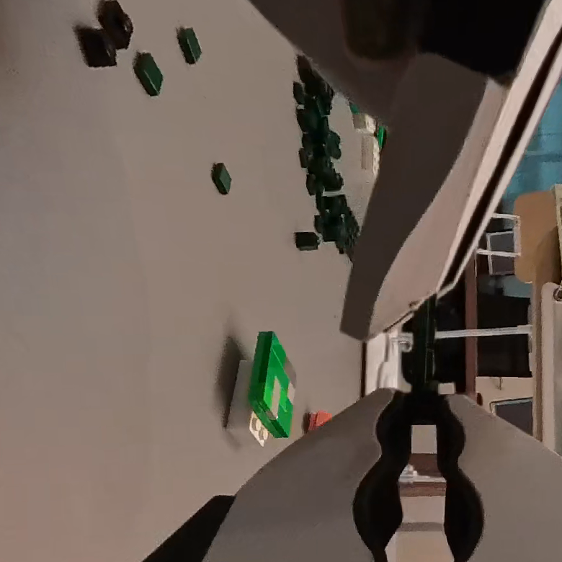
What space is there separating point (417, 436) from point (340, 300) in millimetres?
403

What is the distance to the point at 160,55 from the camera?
221 millimetres

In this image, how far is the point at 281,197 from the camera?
319 millimetres

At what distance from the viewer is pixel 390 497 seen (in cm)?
9.5

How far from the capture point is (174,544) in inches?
3.28

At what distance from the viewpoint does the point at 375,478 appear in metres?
0.092

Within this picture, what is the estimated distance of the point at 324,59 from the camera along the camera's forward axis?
0.119 metres

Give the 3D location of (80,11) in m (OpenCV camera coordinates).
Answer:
(-0.045, -0.061, 0.185)

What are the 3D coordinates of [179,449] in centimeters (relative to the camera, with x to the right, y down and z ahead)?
(-3.2, 5.7, 19.6)

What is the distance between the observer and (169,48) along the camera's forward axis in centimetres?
22.8

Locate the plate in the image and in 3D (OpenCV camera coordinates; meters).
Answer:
[421,352], at (0.031, 0.016, 0.126)

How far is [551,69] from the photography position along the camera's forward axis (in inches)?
5.19
